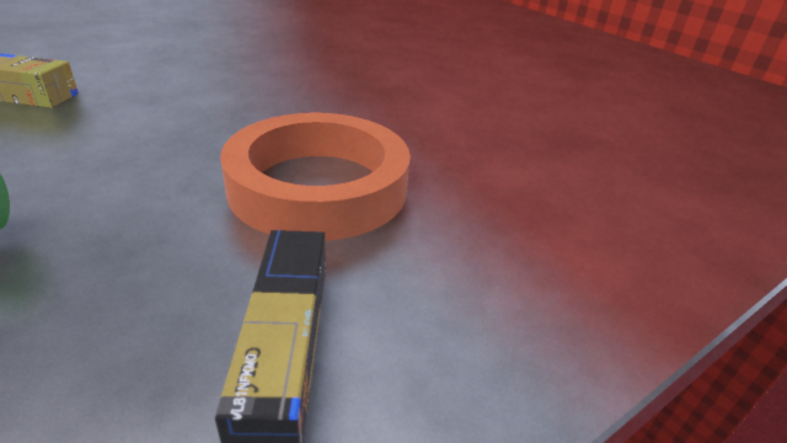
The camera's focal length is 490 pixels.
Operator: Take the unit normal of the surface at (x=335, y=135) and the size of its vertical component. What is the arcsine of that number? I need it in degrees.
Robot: Approximately 0 deg.
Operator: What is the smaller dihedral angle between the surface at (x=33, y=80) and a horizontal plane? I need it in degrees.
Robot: Approximately 89 deg.
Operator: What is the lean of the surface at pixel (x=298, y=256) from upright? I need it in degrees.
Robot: Approximately 90 deg.
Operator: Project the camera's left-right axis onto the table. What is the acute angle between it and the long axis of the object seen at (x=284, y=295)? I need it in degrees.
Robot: Approximately 89 deg.
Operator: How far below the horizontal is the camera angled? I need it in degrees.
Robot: Approximately 35 deg.
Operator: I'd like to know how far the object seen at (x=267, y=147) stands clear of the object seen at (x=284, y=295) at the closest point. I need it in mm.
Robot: Approximately 23 millimeters.
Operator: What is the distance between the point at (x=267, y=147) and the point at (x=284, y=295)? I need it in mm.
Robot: Approximately 140 millimeters.
